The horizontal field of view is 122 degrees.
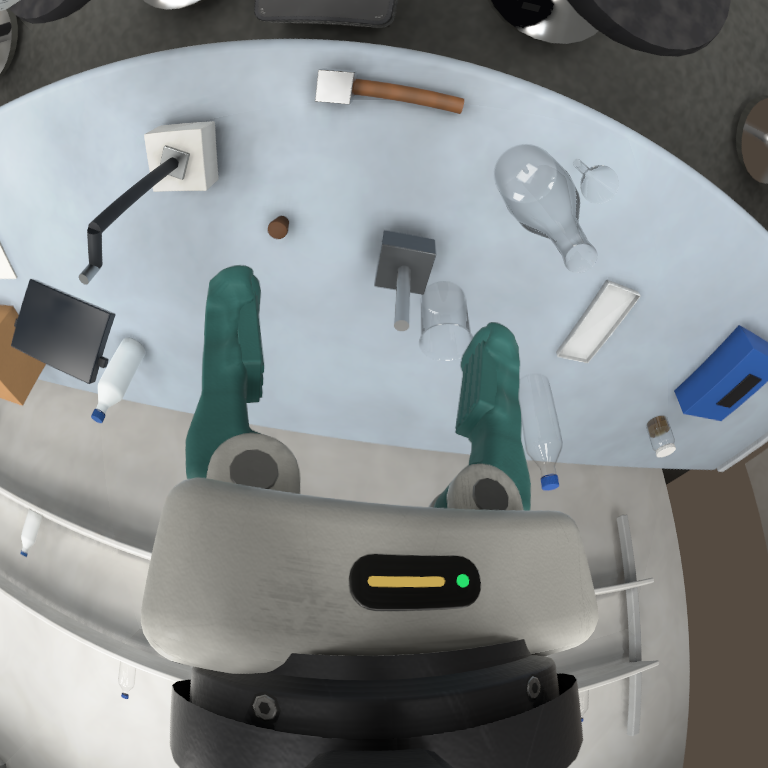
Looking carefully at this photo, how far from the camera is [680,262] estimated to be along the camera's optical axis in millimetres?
557

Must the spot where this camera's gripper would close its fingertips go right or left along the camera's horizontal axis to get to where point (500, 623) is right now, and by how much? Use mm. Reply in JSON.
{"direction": "right", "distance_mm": 22}

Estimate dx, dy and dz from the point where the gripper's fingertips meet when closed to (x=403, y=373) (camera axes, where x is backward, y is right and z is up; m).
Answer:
(-0.810, 0.055, 0.004)

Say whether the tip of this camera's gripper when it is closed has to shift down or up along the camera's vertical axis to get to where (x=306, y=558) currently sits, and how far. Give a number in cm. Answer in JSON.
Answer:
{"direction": "down", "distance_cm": 4.5}

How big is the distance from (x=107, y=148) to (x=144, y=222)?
0.603 ft

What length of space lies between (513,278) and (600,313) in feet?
0.78

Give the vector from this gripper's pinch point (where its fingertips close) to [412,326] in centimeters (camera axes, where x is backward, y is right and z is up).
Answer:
(-67.4, 6.8, 10.5)

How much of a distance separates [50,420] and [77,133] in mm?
2187

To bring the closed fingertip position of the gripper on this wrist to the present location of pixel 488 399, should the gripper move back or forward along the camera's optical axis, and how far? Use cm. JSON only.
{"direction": "back", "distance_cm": 2.3}

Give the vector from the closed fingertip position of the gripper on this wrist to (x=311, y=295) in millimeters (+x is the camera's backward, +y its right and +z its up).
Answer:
(-618, -148, 164)

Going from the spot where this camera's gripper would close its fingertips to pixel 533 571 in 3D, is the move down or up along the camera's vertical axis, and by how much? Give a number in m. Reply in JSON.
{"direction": "down", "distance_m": 0.053}

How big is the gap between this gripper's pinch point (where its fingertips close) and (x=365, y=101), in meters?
0.49

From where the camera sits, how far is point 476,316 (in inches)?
29.74

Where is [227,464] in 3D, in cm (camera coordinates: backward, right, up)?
(-6.2, -2.9, -1.5)

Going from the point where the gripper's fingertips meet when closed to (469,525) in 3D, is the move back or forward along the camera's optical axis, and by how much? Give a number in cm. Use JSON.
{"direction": "back", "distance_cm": 6.9}

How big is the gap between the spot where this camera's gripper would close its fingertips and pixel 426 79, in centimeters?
49.2

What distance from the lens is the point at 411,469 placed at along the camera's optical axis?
1.97 metres

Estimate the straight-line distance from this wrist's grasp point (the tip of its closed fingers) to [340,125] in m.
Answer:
0.50

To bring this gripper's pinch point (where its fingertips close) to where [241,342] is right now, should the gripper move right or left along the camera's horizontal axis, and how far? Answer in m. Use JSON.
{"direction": "left", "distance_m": 0.030}

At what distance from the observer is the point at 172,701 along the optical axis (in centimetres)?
3.1
